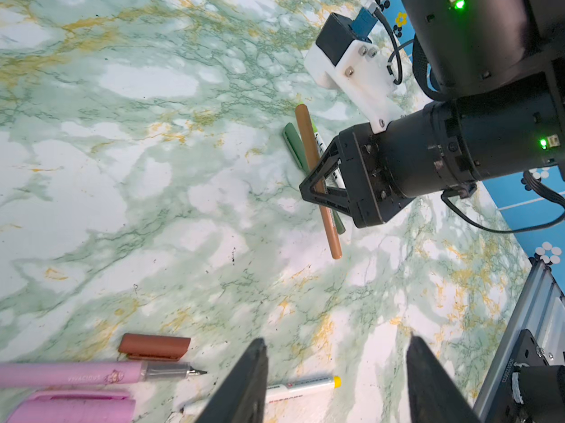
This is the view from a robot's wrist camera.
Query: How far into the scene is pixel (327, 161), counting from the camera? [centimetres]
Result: 24.1cm.
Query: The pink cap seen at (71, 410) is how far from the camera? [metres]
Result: 0.206m.
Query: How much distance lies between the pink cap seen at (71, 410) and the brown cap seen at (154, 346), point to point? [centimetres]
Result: 4.5cm.
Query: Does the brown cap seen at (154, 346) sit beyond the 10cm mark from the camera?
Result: Yep.
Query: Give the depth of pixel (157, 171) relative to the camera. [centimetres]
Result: 28.3cm.
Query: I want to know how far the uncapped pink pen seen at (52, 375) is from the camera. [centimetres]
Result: 20.8cm.
